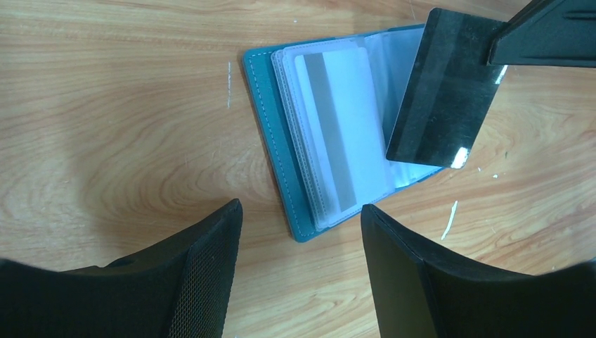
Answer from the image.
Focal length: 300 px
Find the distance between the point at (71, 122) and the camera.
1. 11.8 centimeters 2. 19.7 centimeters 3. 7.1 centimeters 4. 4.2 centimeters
1
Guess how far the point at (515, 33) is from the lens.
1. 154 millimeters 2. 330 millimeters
1
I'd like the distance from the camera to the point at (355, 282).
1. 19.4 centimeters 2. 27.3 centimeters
1
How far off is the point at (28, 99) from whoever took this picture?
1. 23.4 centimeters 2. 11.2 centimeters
2
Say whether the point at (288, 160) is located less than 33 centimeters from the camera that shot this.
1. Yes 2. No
1
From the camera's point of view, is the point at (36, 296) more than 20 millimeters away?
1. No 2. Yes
2
